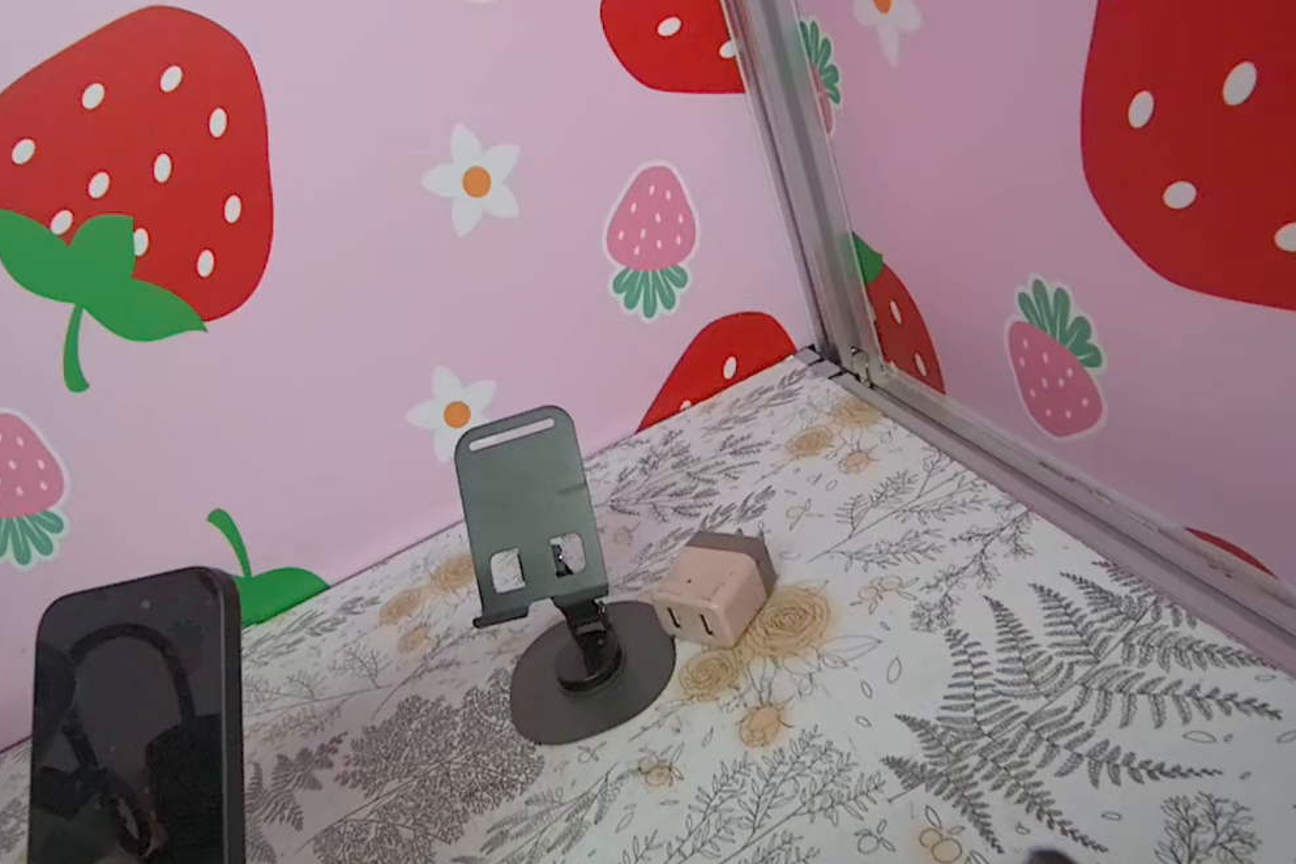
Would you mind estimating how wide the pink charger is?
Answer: 43 millimetres.
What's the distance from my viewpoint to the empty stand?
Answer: 384 millimetres.
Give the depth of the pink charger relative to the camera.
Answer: 388 millimetres.
